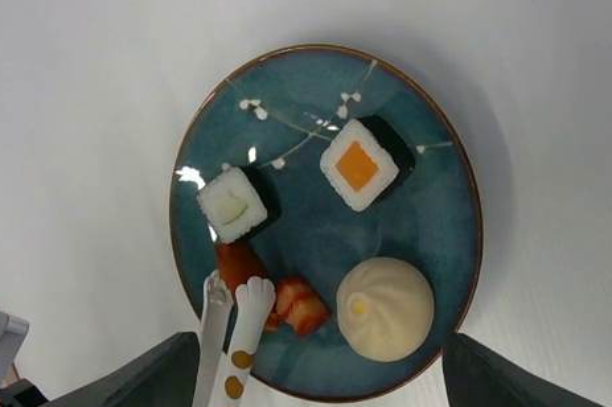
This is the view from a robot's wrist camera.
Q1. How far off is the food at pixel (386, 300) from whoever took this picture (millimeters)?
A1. 274 mm from the camera.

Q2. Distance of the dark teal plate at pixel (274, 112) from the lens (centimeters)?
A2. It's 32.0 cm away.

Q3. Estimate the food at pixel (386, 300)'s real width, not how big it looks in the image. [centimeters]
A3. Maybe 5.3 cm.

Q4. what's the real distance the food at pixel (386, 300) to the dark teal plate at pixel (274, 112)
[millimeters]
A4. Estimated: 138 mm.

